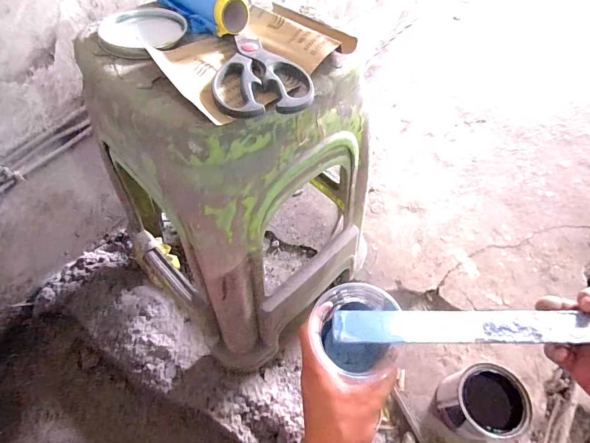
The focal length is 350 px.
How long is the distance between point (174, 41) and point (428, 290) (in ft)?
2.214

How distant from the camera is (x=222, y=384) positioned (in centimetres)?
63.9

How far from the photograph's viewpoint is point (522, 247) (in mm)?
805

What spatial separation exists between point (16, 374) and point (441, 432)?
2.819 feet

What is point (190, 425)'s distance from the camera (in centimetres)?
65.4

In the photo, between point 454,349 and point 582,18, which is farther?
point 582,18

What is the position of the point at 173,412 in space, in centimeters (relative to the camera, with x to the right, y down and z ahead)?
(-22.7, 35.8, 65.8)

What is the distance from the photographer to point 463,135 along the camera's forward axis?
988mm

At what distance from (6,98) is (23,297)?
1.310ft

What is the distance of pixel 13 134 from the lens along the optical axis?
1.915ft

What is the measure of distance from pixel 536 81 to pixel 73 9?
4.091 ft

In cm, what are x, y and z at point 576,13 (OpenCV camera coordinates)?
(107.4, -79.1, 129.5)

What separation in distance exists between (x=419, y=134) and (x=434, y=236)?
33.9cm

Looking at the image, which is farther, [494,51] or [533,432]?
[494,51]

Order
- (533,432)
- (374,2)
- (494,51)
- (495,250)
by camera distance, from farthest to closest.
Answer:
(374,2) > (494,51) > (495,250) > (533,432)

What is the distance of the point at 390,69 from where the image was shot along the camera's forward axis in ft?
3.833

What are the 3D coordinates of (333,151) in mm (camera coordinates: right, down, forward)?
(49, -88, 435)

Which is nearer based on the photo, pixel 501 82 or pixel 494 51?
pixel 501 82

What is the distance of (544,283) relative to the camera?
2.500ft

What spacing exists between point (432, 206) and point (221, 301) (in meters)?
0.614

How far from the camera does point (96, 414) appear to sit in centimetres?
68.2

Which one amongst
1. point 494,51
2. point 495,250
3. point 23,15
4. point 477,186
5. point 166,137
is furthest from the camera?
point 494,51

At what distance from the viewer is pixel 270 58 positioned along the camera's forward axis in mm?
346
